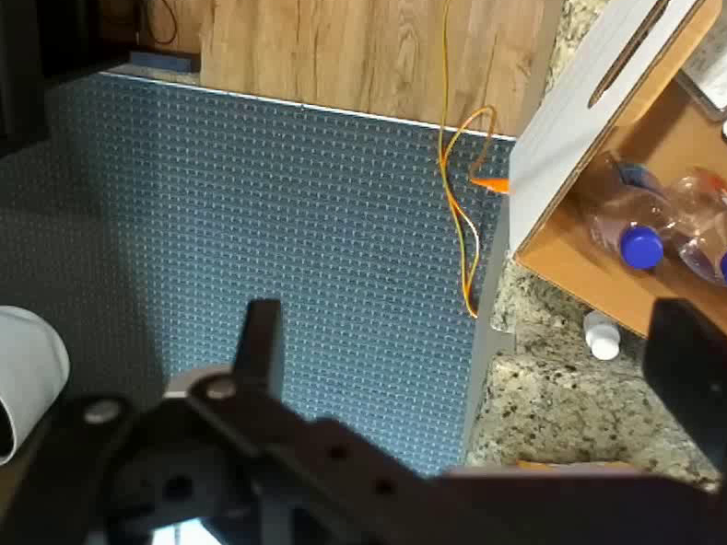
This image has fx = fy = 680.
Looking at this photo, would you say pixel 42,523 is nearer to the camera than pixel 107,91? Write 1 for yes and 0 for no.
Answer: 1
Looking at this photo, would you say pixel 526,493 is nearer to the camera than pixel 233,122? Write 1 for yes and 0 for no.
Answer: 1
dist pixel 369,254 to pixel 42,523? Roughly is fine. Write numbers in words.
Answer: one hundred sixty-six centimetres
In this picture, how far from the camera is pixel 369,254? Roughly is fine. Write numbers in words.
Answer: one hundred seventy-four centimetres
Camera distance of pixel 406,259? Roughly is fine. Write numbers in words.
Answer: one hundred seventy-three centimetres
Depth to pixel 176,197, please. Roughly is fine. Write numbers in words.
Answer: one hundred seventy-seven centimetres
